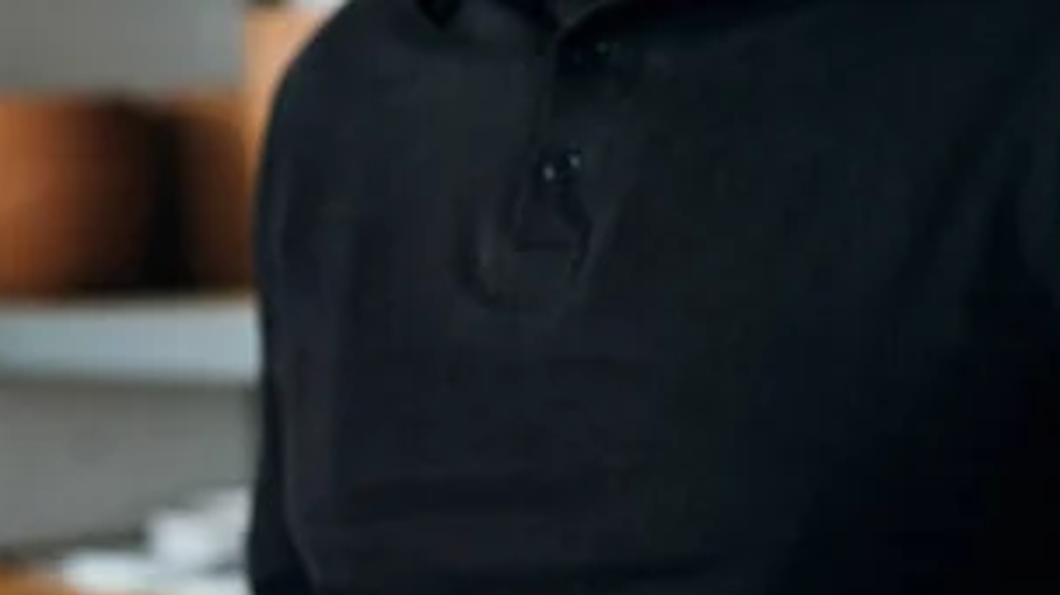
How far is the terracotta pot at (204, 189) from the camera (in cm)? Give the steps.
Edge pixels: (202, 92), (227, 290)
Physical size: about 15.1 cm
Size in the image = sqrt((227 - 202)^2 + (290 - 92)^2) = 200 px
Focal length: about 2710 px
Depth = focal length * physical size / size in the image = 2710 * 15.1 / 200 = 204.6 cm
